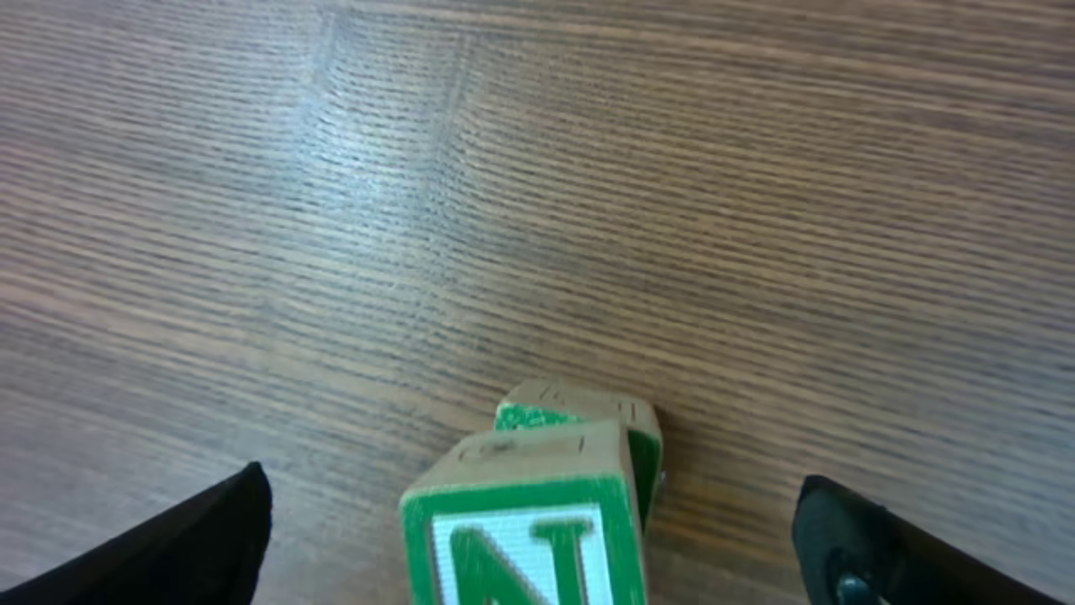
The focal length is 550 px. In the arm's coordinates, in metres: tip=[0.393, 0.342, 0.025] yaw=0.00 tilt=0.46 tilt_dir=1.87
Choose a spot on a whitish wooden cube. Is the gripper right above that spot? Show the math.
Whitish wooden cube: at (521, 510)
Where the gripper would land: (531, 500)
Offset right in the picture ≈ 0.003 m
Offset up in the picture ≈ 0.008 m
Picture right, in the arm's axes = (cos(yaw), sin(yaw)) = (cos(0.00), sin(0.00)) = (1.000, 0.000)
Picture up, in the arm's axes = (-sin(yaw), cos(yaw)) = (0.000, 1.000)
Move = offset right × picture right + offset up × picture up = 0.003 × (1.000, 0.000) + 0.008 × (0.000, 1.000) = (0.003, 0.008) m
Goal = tip + move = (0.393, 0.342) + (0.003, 0.008) = (0.396, 0.350) m
Length of the move = √(0.003² + 0.008²) = 0.009 m
Lined up (within 0.02 m)? 0.009 < 0.02, so yes
